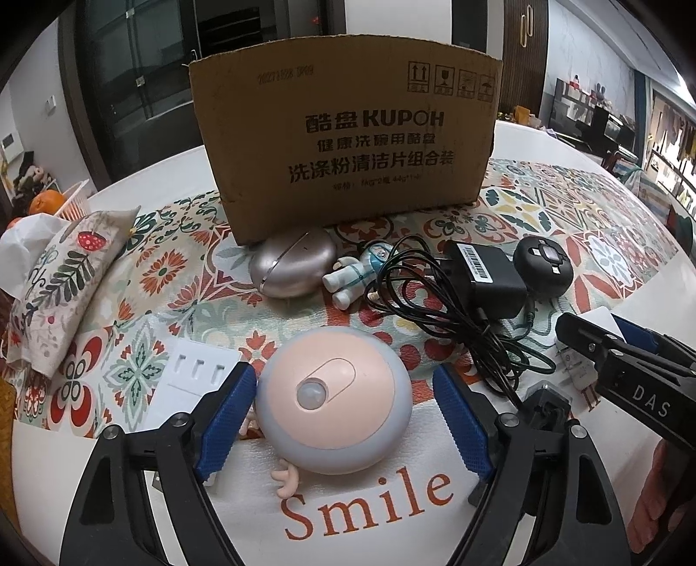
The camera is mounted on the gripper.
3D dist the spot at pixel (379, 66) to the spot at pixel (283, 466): 8.7 inches.
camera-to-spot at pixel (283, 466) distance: 3.8 inches.
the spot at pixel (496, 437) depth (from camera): 2.5 inches.
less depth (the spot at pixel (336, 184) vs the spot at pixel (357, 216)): The spot at pixel (336, 184).
